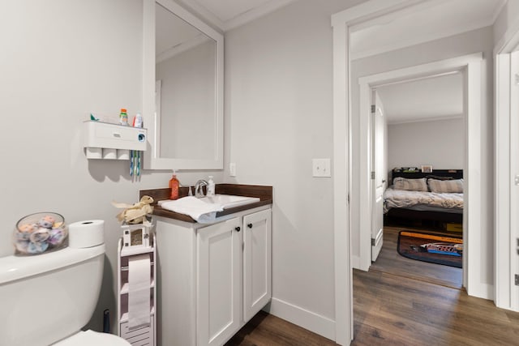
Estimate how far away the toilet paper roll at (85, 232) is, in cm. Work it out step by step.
Opposite edges: (68, 234), (104, 234)
Real span ≈ 16.1 cm
Span in pixels = 104 − 68 = 36 px
Focal length ≈ 230 px
Distance from the camera = focal length × real span ÷ span in pixels = 230 × 16.1 ÷ 36 = 102.9 cm
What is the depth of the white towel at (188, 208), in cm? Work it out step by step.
Opposite edges: (159, 201), (216, 218)
Real span ≈ 30.7 cm
Span in pixels = √((216 − 159)² + (218 − 201)²) = 59 px
Distance from the camera = focal length × real span ÷ span in pixels = 230 × 30.7 ÷ 59 = 119.7 cm
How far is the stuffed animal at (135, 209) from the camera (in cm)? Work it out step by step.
Opposite edges: (117, 216), (153, 207)
Real span ≈ 19.4 cm
Span in pixels = √((153 − 117)² + (216 − 207)²) = 37 px
Distance from the camera = focal length × real span ÷ span in pixels = 230 × 19.4 ÷ 37 = 120.6 cm
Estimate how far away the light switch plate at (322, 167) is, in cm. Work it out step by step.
Opposite edges: (312, 167), (330, 167)
Real span ≈ 12.4 cm
Span in pixels = 330 − 312 = 18 px
Distance from the camera = focal length × real span ÷ span in pixels = 230 × 12.4 ÷ 18 = 158.4 cm
